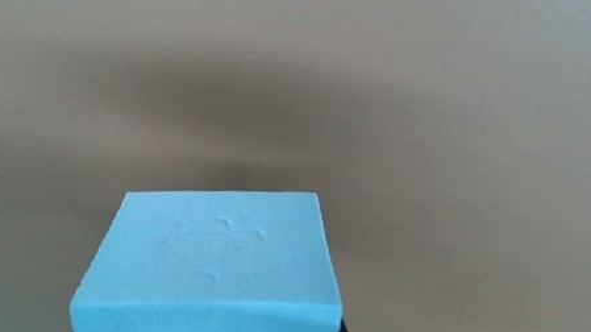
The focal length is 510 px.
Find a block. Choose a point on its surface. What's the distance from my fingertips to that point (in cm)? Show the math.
Where the fingertips would meet: at (218, 313), depth ≈ 16.4 cm
Block: at (207, 308), depth ≈ 11.0 cm
Ahead = object depth − fingertip depth = 11.0 − 16.4 = -5.4 cm
Right of the fingertips ≈ 0.1 cm
Down from the fingertips ≈ -2.2 cm
Distance = √(ahead² + right² + down²) = √((-5.4)² + 0.1² + (-2.2)²) = 5.8 cm
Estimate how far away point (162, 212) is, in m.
0.144
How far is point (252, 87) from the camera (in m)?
0.275
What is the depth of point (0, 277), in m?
0.299
